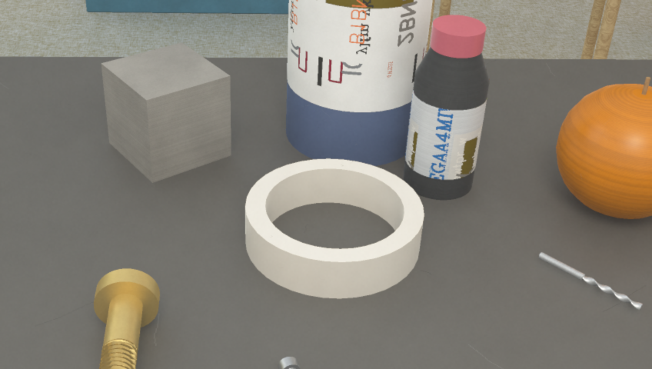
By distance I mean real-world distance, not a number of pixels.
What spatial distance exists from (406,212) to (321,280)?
0.065 m

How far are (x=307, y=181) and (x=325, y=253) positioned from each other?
0.255 feet

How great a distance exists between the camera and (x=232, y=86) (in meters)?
0.644

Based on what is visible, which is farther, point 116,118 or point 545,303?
point 116,118

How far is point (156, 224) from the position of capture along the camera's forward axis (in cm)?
50.0

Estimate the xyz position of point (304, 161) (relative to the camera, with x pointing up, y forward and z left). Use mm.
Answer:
(13, 518, 13)

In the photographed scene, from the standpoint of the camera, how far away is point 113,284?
411 mm

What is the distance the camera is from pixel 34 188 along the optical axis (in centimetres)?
52.4

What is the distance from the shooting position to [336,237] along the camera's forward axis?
0.497 meters

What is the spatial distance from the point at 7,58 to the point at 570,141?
0.419 metres

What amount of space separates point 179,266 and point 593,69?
0.393 metres

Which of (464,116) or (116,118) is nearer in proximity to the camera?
(464,116)

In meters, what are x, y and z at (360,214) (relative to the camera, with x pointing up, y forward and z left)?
(-0.018, 0.517, -0.021)

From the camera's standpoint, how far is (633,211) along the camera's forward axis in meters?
0.500

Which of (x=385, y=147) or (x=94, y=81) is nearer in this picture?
(x=385, y=147)

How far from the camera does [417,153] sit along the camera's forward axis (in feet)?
1.721

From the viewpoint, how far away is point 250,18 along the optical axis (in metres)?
2.519

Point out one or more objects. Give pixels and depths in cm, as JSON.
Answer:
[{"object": "bottle", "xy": [447, 110], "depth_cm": 50.0}]
